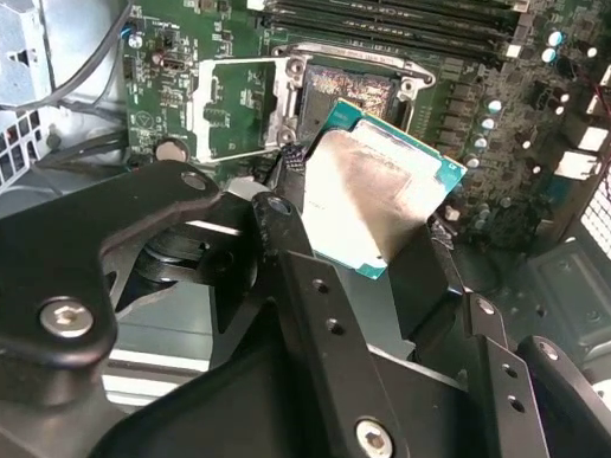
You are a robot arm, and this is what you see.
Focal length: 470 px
**How far is pixel (194, 206) to pixel (555, 232)? I need it in mm. Leave out the unit.**
296

**Now find how far pixel (166, 104) is from pixel (396, 77). I need it in mm. Leave out the unit.**
150

**From the camera, how far is pixel (166, 104)? I need it in mm. Leave out the unit.**
313

